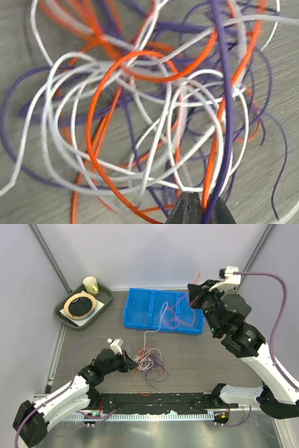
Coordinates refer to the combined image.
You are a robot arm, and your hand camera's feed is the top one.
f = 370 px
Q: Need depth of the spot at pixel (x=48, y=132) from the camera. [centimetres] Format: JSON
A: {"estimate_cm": 20.3}
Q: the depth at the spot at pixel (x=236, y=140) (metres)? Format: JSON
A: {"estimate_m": 0.279}
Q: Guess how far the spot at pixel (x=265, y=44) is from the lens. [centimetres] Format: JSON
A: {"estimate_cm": 30.5}
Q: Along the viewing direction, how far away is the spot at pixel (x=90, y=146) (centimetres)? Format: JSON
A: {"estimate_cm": 20.7}
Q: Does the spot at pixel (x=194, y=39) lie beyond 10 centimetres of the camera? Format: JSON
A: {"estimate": true}
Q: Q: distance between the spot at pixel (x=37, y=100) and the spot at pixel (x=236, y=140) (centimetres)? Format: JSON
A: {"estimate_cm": 14.7}
